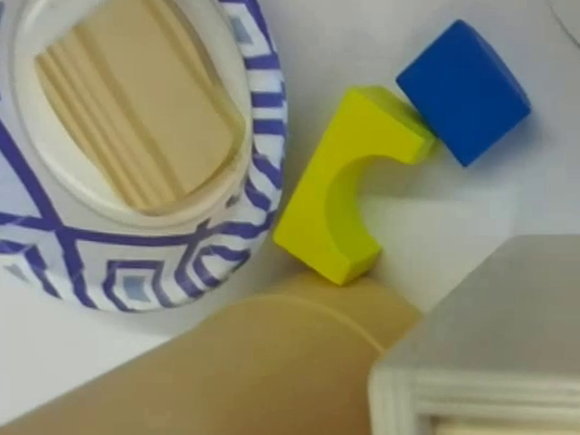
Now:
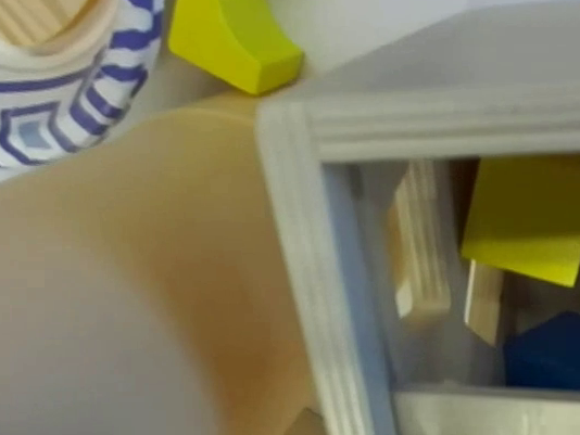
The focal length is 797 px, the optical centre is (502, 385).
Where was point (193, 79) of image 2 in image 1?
[287, 260]
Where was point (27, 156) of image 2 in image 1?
[126, 305]
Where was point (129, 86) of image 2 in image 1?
[233, 264]
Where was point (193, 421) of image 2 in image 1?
out of view
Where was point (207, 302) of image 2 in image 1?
out of view
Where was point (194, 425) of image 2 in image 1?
out of view
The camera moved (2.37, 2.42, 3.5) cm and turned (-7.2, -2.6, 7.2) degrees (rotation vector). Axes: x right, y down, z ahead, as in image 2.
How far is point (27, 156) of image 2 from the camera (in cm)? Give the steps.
Match in image 1: (126, 305)
Lens distortion: small
Without the rotation = (126, 305) rotated by (7.2, 2.6, -7.2) degrees = (150, 251)
Shift in x = 150 - 27 = 123 px
Pixels from centre = 150 - 502 = -352 px
Depth = (focal length * move right - pixels from centre * move ahead) / shift = (797 * 2.37 - (-352) * 3.5) / 123 = (1888.89 - (-1232)) / 123 = 3120.89 / 123 = 25.4 cm
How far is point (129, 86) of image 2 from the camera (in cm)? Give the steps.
Match in image 1: (233, 264)
Lens distortion: small
Without the rotation = (233, 264) rotated by (7.2, 2.6, -7.2) degrees = (247, 195)
Shift in x = 247 - 129 = 118 px
Pixels from centre = 247 - 502 = -255 px
Depth = (focal length * move right - pixels from centre * move ahead) / shift = (797 * 2.37 - (-255) * 3.5) / 118 = (1888.89 - (-892.5)) / 118 = 2781.39 / 118 = 23.6 cm
